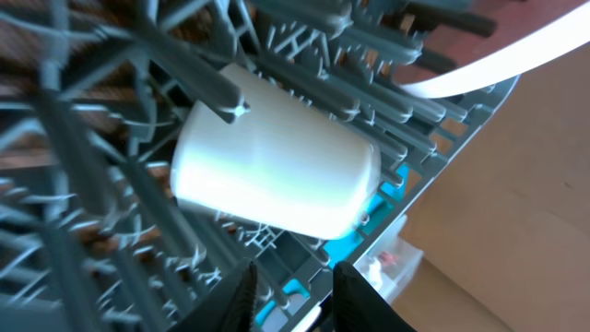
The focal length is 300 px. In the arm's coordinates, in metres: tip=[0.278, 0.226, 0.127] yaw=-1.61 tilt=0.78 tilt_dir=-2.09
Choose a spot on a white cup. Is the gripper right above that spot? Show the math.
White cup: pixel (276, 175)
Where the gripper would land: (196, 165)
Offset right in the picture ≈ 0.026 m
Offset up in the picture ≈ -0.007 m
Picture right, in the arm's axes = (cos(yaw), sin(yaw)) = (cos(-1.61), sin(-1.61)) = (-0.039, -0.999)
Picture up, in the arm's axes = (-sin(yaw), cos(yaw)) = (0.999, -0.039)
Move = offset right × picture right + offset up × picture up = 0.026 × (-0.039, -0.999) + (-0.007) × (0.999, -0.039) = (-0.008, -0.026) m
Target = tip + move = (0.278, 0.226) + (-0.008, -0.026) = (0.270, 0.200) m
Distance to move = √((-0.008)² + (-0.026)²) = 0.027 m
Lined up (within 0.02 m)? 0.027 ≥ 0.02, so no
